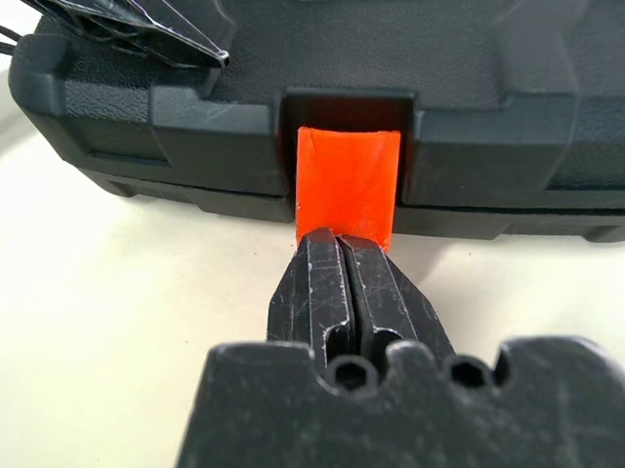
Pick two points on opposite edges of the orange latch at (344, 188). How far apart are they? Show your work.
Actual span ≈ 2.9 cm
Endpoints: (295, 187), (396, 191)
Span in the image = sqrt((396 - 295)^2 + (191 - 187)^2) = 101 px
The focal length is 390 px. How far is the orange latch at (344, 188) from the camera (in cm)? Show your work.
Depth = focal length * actual span / span in the image = 390 * 2.9 / 101 = 11.2 cm
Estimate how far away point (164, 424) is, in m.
0.125
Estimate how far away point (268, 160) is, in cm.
11.9
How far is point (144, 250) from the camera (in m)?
0.155
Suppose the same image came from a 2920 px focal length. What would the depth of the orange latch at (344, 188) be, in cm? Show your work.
Depth = focal length * actual span / span in the image = 2920 * 2.9 / 101 = 83.8 cm
